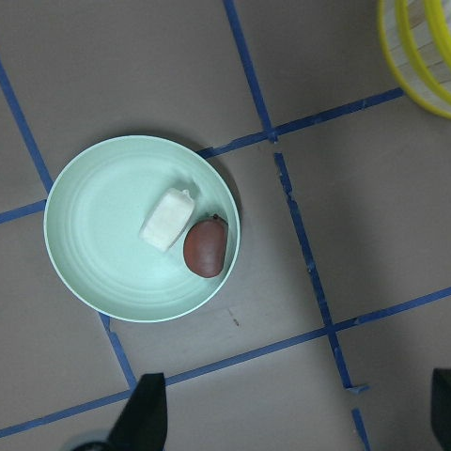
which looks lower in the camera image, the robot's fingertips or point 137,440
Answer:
Point 137,440.
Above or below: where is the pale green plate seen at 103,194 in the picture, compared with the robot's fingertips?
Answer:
Above.
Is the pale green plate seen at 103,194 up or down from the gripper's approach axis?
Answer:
Up.
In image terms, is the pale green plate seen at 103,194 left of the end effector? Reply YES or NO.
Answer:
YES
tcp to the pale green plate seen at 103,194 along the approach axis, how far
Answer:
Approximately 0.308 meters.
